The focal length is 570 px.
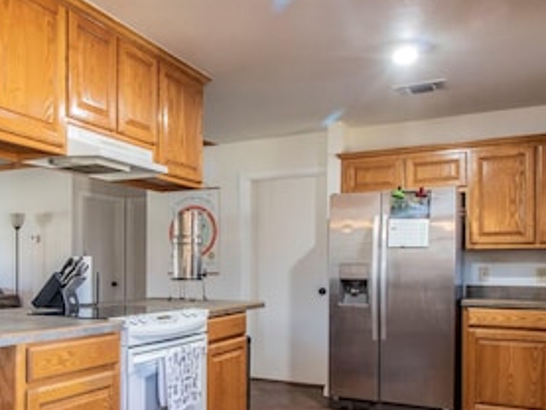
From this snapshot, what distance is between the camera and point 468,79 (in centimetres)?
420

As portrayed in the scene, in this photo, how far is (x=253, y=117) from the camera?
4869 millimetres

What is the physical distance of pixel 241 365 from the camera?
358 centimetres

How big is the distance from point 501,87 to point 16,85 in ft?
10.9

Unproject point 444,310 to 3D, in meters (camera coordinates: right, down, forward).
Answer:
(1.19, 0.78, 4.35)

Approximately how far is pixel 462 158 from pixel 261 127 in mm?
1617

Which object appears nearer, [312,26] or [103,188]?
[312,26]

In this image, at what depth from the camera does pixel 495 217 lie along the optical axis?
472 cm

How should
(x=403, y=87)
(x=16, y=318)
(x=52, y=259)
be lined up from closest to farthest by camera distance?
(x=16, y=318) → (x=403, y=87) → (x=52, y=259)

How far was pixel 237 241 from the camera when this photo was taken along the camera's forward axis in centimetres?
559

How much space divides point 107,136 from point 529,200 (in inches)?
128

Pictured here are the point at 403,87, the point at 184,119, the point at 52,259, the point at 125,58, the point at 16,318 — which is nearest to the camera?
the point at 16,318

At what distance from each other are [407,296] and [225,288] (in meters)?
1.85

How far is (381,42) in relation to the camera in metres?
3.44

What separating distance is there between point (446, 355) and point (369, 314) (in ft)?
1.96

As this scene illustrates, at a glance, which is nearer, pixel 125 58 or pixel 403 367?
pixel 125 58

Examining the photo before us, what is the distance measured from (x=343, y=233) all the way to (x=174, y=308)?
1880 mm

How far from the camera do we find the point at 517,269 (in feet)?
16.2

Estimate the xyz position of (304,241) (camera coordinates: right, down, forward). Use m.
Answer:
(0.26, 0.36, 5.48)

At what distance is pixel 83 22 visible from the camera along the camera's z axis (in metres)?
2.71

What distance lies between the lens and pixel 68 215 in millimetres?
6814

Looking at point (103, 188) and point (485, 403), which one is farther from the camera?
point (103, 188)

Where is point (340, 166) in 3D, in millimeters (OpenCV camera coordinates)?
(527, -298, 5173)
